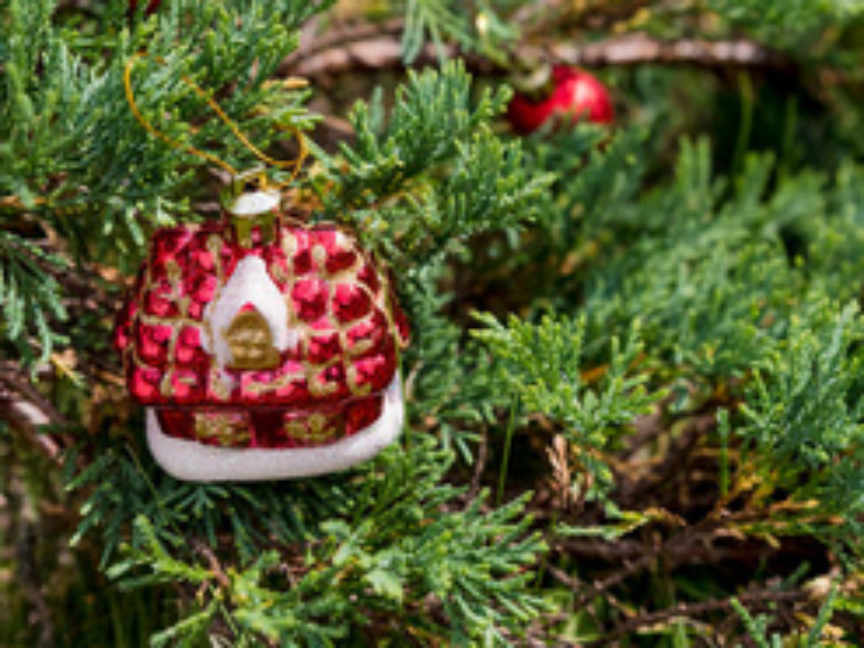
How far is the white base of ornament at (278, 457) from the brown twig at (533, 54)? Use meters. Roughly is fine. 0.18 meters.
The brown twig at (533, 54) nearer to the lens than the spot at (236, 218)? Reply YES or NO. NO.
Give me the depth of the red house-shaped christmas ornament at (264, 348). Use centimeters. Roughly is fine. 48 centimeters.
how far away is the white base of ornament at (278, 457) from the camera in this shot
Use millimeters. 493 millimeters.
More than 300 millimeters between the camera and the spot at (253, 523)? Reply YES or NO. YES.
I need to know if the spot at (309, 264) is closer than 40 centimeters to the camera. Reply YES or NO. NO.
